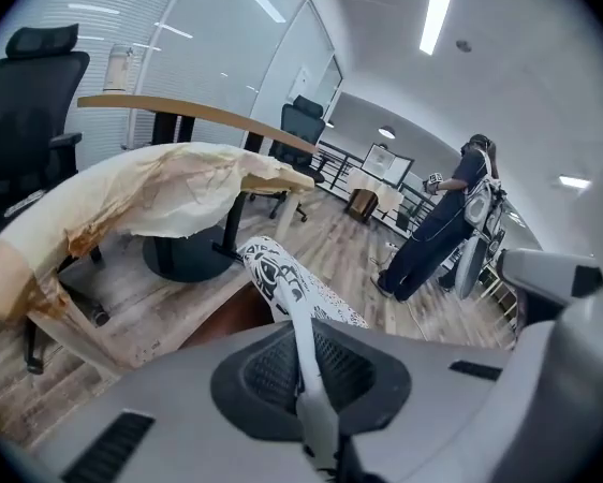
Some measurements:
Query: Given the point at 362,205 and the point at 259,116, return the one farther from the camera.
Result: point at 362,205
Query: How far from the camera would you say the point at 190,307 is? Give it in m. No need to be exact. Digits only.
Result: 0.6
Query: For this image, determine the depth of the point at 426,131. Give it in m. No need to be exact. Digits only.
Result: 2.3
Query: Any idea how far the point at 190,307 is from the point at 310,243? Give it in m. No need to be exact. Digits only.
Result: 1.1
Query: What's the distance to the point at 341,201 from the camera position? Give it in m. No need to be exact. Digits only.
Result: 3.3
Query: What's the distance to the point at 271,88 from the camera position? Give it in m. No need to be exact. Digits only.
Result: 1.3
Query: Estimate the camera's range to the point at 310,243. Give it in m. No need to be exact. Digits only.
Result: 1.5
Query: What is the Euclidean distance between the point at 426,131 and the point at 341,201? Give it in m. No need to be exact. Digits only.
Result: 2.2
